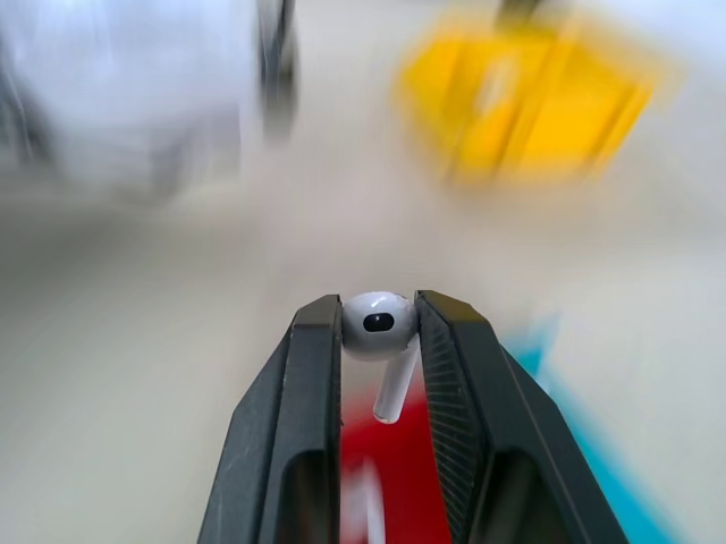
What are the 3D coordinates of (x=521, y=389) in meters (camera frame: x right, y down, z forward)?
(0.025, 0.018, 0.067)

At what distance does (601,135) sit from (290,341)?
37.2 cm

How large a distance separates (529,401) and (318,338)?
3.4cm

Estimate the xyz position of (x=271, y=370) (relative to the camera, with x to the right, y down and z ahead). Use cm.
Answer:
(-1.4, 1.6, 7.1)

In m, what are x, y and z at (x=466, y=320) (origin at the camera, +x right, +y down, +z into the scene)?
(0.019, 0.009, 0.077)

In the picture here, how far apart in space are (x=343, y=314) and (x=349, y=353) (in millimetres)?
10

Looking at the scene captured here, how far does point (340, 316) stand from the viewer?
0.301 feet

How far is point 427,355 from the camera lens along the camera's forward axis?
92 mm

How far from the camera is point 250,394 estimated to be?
0.223 ft

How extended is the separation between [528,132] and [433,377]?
301 millimetres

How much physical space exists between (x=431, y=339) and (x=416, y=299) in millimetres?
16

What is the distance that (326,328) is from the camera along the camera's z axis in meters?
0.076

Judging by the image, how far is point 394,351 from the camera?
102 mm

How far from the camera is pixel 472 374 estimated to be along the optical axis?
6.6 cm

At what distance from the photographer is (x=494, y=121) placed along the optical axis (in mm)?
320

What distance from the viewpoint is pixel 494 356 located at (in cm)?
7.0

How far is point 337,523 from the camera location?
0.223 feet
